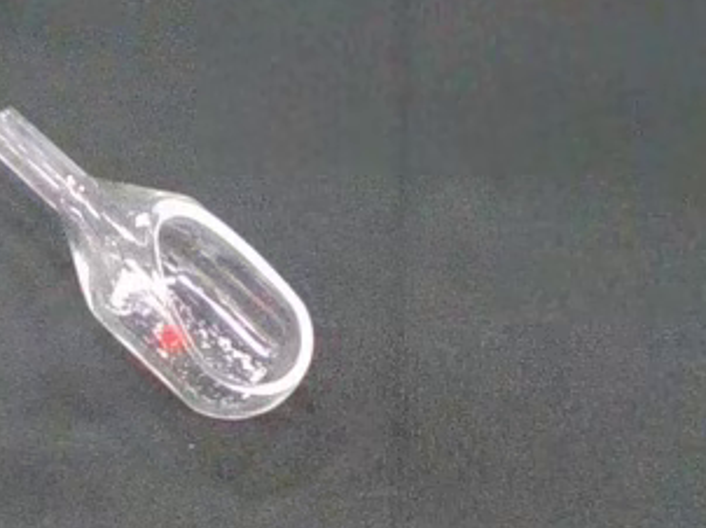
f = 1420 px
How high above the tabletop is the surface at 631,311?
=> 0.0 in
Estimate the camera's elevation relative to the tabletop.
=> 9.8 in
